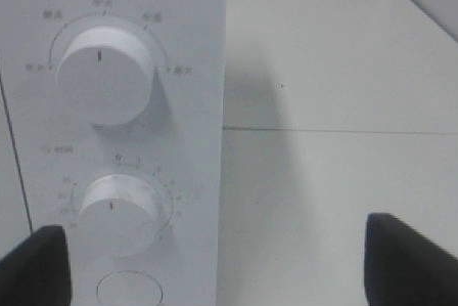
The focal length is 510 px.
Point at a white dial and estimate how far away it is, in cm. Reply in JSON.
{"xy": [122, 218], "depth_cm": 22.9}
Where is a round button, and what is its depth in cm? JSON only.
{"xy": [129, 293], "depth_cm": 27.8}
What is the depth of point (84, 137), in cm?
22.6
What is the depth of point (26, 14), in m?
0.196
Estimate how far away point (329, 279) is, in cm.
34.8
